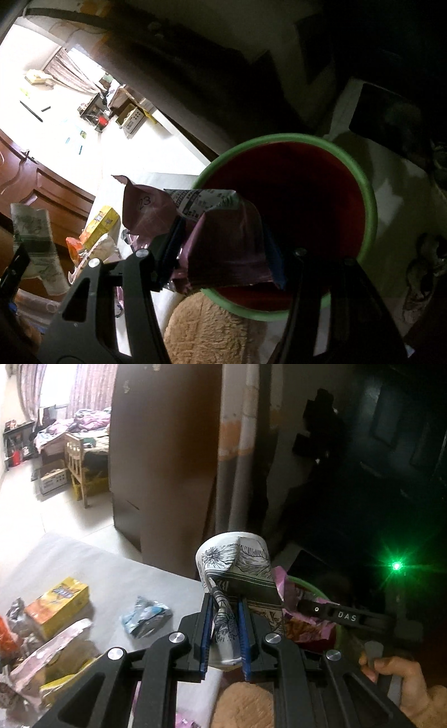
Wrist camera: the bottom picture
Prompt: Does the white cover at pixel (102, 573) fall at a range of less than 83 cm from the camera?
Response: Yes.

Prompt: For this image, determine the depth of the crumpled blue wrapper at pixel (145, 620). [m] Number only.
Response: 0.281

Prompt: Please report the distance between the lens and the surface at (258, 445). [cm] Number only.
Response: 28.7

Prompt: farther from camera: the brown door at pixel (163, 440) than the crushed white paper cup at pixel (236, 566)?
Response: Yes.

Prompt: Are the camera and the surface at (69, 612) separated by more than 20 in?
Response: No.

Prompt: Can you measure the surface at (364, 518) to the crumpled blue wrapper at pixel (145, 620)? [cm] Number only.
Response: 121.2

